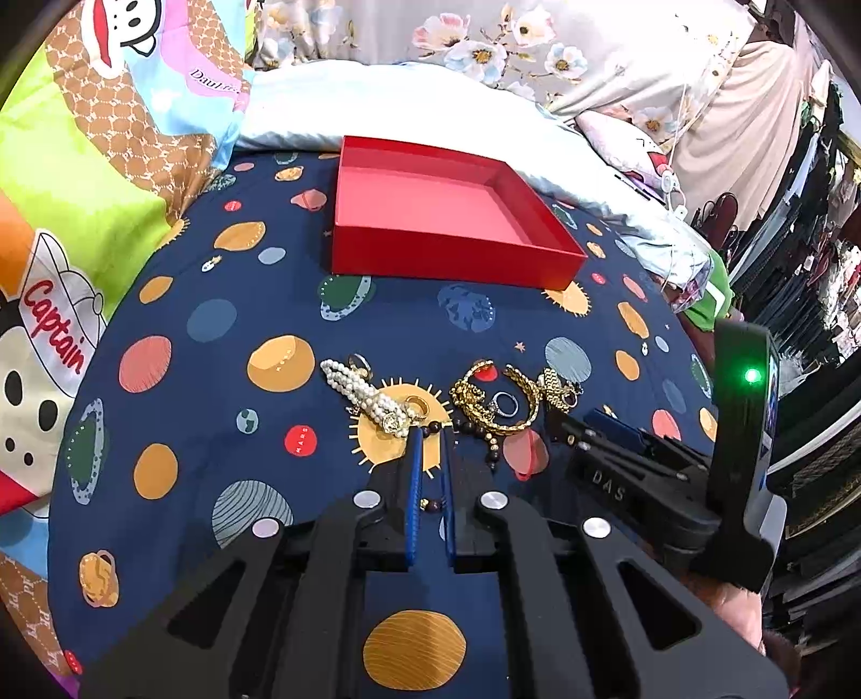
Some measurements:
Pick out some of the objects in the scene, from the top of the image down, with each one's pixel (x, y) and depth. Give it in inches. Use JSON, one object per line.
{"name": "white cartoon pillow", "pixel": [622, 145], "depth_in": 33.5}
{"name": "red box", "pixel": [403, 209], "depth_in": 13.9}
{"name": "silver ring", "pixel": [357, 362], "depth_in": 8.6}
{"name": "gold bracelet", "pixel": [470, 398], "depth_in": 8.6}
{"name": "white pearl bracelet", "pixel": [395, 419], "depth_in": 7.6}
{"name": "dark bead bracelet", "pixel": [459, 425], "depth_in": 8.3}

